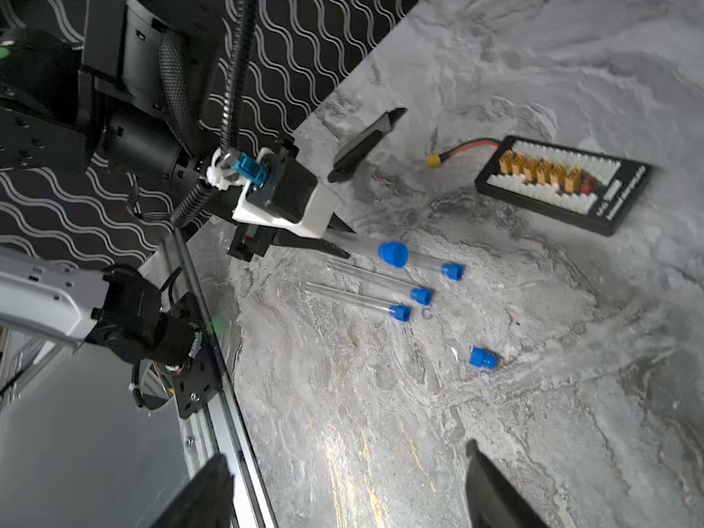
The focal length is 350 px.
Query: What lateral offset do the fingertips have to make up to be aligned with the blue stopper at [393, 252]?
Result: 1.8 inches right
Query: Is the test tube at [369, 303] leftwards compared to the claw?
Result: no
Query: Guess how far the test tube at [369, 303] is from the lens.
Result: 16.2 inches
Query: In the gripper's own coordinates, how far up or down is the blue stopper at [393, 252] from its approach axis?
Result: 2.7 inches down
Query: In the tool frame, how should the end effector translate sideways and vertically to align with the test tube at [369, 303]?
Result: 0.7 inches right and 4.7 inches down
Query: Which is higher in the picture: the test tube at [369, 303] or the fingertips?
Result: the test tube at [369, 303]
